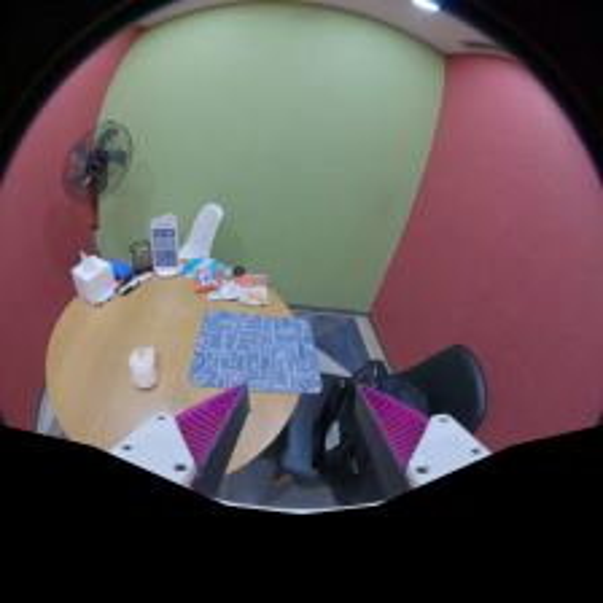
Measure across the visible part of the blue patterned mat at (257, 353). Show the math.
Real size ≈ 29.3 cm
Edges: (197, 347), (315, 359)
Size in the image = √((315 − 197)² + (359 − 347)²) = 119 px
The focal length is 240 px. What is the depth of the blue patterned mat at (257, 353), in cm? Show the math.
Depth = focal length × real size / size in the image = 240 × 29.3 / 119 = 59.1 cm
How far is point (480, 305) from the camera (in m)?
0.90
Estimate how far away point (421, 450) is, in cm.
7.2
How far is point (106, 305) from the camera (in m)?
0.53
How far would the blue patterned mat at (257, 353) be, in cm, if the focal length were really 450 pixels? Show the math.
Depth = focal length × real size / size in the image = 450 × 29.3 / 119 = 110.8 cm
